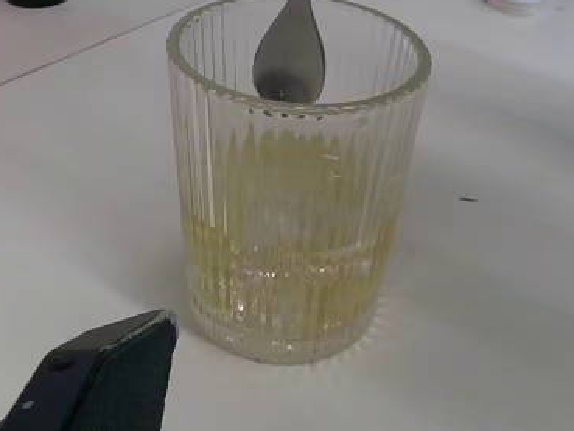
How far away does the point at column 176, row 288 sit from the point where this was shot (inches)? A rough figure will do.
Roughly 9 in from the viewpoint.
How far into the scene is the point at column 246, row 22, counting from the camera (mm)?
I'd say 182 mm.
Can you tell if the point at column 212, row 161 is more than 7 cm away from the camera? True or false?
True.
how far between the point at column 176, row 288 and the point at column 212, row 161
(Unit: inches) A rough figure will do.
3 in
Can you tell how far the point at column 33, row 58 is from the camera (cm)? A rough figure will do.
It's about 35 cm away.
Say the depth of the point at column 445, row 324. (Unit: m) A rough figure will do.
Estimated at 0.21 m.
